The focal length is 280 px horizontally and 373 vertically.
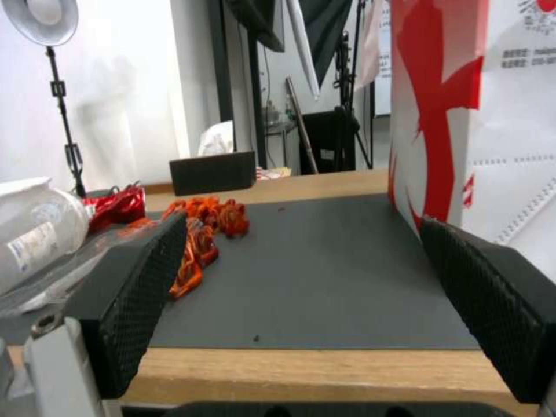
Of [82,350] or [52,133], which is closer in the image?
[82,350]

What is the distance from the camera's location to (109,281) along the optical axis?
7.7 centimetres

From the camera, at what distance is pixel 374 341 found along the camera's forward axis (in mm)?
227

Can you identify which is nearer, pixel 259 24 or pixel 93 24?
pixel 93 24

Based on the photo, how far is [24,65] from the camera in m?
0.924

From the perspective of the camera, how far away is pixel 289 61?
2679 mm

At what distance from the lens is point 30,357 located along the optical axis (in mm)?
61

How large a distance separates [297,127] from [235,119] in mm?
1572

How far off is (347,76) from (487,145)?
1.863m

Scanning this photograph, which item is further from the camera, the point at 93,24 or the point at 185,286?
the point at 93,24

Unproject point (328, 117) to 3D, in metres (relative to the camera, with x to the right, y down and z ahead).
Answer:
(0.467, -0.653, 2.647)

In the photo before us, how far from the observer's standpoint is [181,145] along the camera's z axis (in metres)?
0.878

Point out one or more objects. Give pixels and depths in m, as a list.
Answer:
- takeout bag (463, 116): 0.231 m

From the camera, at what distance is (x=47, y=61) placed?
0.909 meters

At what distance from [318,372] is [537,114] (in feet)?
0.749

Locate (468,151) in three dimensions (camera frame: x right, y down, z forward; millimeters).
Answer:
(155, -36, 228)

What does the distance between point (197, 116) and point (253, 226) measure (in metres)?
0.578

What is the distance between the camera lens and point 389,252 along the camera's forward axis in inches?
14.02
